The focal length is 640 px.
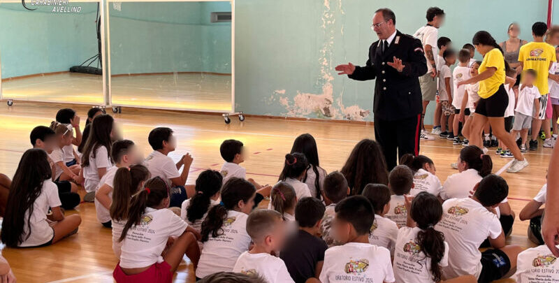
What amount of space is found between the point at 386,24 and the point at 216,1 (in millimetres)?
4896

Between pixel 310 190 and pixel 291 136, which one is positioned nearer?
pixel 310 190

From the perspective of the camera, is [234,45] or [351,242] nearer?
[351,242]

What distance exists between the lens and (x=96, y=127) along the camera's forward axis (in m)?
4.80

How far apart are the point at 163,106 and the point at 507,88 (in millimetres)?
5175

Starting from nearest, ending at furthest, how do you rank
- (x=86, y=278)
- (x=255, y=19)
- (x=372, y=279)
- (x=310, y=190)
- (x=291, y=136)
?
(x=372, y=279) < (x=86, y=278) < (x=310, y=190) < (x=291, y=136) < (x=255, y=19)

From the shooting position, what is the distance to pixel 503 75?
19.6ft

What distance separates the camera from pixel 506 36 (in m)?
8.27

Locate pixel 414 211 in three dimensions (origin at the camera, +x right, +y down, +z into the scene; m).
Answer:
(0.62, 0.32, 2.93)

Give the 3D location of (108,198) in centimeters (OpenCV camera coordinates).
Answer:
(-113, 38, 422)

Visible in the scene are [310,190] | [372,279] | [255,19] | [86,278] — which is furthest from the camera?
[255,19]

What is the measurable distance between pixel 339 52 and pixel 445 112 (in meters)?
1.89

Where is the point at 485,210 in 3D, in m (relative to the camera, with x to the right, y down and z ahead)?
(1.05, 0.35, 3.23)

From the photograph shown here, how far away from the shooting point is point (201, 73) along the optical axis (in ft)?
31.5

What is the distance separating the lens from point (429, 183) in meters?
4.12

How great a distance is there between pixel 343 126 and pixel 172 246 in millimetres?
5901

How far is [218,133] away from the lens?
27.2 ft

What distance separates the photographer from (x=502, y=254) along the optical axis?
344 cm

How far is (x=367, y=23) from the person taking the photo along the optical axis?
8.95 meters

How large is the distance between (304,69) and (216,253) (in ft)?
21.4

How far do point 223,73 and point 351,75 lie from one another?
15.2 ft

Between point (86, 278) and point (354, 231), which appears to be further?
point (86, 278)

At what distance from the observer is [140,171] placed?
379 centimetres
